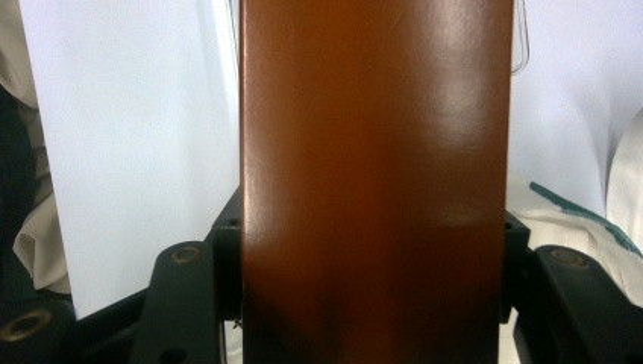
How far off is the point at 624,97 from whoever took this picture? A rough figure will do. 255 millimeters.
need distance the brown box at pixel 375,182 to the point at 123,114
A rough figure will do. 241 millimeters.
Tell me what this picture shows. A glossy brown box-like object stands upright between the black jaws of a gripper, with white sheets and cream fabric behind it.
Let me know whether the point at 61,72 is farther from the camera than 500 millimeters. Yes or no? No.
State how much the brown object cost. I can't tell its price from a photo.
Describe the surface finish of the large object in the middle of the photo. It is smooth and glossy, with soft patches of reflected light.
Of the point at 492,85 and the point at 172,116, is the latter farther from the camera? Yes or no? Yes.
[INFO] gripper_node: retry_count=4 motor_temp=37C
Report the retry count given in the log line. The retry count is 4.
